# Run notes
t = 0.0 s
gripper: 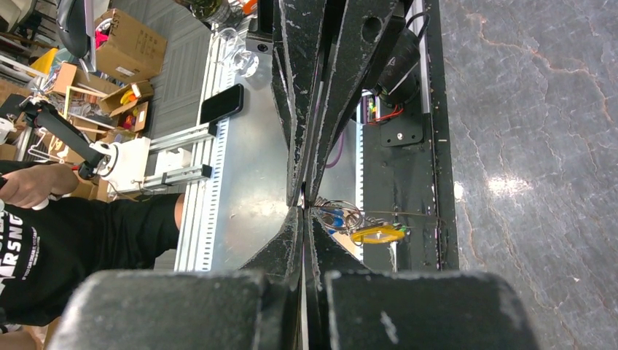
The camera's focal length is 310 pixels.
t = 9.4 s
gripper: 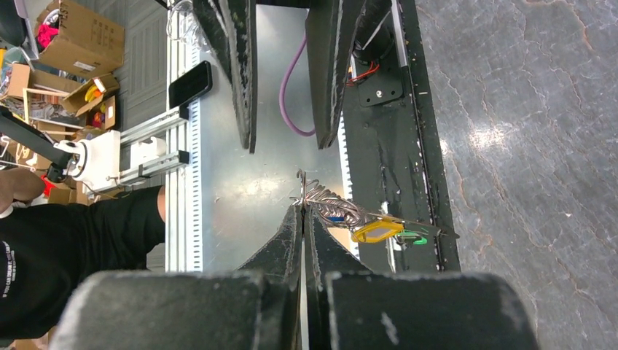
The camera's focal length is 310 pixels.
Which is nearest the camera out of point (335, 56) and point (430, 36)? point (335, 56)
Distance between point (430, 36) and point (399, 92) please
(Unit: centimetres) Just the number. 9.6
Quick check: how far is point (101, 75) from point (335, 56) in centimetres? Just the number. 300.0
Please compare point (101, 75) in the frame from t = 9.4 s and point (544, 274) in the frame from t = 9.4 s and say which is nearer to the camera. point (544, 274) in the frame from t = 9.4 s
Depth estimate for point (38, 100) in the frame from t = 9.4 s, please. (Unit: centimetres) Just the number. 243.2
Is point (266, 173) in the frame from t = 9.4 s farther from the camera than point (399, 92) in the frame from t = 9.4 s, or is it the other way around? point (266, 173) in the frame from t = 9.4 s
